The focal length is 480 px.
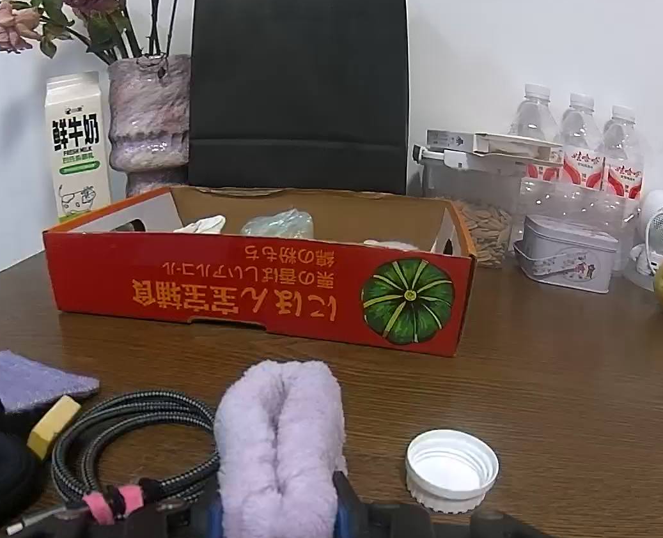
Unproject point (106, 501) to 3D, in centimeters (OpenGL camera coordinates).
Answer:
(-7.8, -7.8, -13.7)

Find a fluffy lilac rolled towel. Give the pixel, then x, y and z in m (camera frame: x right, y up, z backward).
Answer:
(280, 454), at (-0.014, -0.050, -0.122)

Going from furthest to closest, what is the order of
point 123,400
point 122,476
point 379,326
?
point 379,326, point 123,400, point 122,476

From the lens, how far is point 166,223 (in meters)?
0.528

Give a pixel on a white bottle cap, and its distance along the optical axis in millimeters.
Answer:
[452,470], 181 millimeters

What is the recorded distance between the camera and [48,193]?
72.4cm

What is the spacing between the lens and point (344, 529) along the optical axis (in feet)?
0.300

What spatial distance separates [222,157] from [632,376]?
475 mm

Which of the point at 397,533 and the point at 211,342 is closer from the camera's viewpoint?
the point at 397,533

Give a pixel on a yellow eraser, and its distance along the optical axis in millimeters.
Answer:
(53, 419), 188 millimeters

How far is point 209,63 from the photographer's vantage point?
0.520m

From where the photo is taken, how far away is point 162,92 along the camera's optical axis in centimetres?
52.5

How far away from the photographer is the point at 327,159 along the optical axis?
52.3cm

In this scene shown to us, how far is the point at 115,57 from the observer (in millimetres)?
536

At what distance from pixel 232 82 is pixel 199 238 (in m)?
0.292

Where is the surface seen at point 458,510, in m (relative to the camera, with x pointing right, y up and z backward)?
(0.056, -0.098, -0.175)

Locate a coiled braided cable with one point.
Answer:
(130,441)

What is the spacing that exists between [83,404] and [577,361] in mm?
340

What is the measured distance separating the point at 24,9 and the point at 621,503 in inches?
27.61

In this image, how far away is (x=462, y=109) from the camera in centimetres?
59.1

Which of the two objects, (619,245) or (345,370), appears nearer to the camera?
(345,370)
